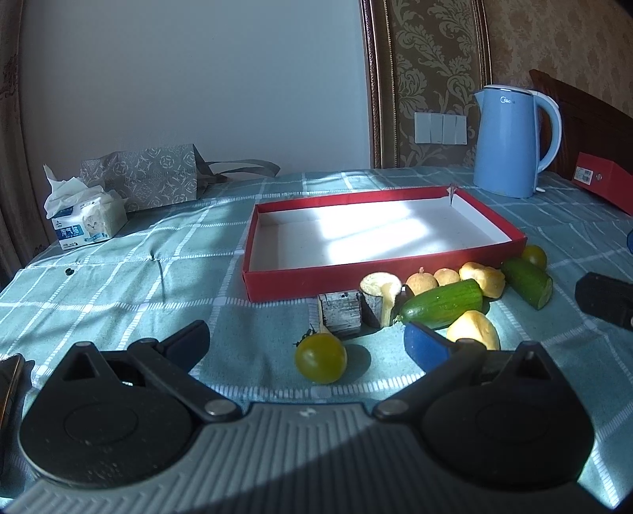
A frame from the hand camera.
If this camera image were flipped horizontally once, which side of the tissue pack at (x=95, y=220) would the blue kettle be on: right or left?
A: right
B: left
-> B: left
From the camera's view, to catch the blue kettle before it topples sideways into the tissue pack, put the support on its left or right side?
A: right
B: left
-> B: left
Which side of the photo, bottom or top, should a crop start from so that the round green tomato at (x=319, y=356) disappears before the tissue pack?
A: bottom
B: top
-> A: bottom
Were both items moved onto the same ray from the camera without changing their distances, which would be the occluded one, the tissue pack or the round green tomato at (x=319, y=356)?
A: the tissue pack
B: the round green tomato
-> A: the tissue pack
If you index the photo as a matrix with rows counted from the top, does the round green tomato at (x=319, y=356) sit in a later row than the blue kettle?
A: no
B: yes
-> B: yes
